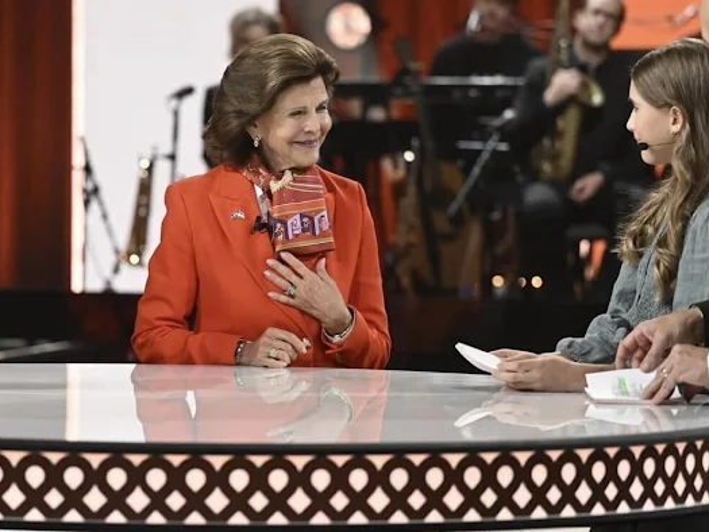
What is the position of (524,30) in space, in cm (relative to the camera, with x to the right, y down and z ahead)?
(88, -121, 1327)

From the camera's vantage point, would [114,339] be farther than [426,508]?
Yes

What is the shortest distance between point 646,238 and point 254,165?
3.70ft

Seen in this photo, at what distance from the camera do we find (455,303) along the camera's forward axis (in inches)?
419

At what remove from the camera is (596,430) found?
3.23 meters

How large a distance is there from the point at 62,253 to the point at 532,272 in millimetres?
4617

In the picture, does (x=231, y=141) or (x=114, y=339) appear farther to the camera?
(x=114, y=339)

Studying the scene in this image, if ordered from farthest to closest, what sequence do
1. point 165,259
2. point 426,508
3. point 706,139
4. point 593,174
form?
point 593,174 > point 165,259 > point 706,139 > point 426,508

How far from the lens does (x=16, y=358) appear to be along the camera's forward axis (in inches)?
409

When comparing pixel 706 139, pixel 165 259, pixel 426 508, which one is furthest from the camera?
pixel 165 259

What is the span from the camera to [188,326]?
544cm

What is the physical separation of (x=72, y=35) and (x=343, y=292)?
1029cm

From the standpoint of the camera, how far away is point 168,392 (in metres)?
4.00

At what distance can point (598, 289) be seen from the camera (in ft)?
39.0

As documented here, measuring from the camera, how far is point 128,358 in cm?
1074

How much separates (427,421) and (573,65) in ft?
27.9

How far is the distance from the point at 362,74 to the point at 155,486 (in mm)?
13538

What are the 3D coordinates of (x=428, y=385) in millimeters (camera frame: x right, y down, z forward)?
(123, 198, 4261)

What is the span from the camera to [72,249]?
1573 cm

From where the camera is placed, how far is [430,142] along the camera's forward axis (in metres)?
12.2

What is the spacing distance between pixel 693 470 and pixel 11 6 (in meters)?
12.2

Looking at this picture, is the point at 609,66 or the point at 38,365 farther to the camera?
the point at 609,66

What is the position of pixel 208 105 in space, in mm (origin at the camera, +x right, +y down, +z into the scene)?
(-647, -710, 11430)
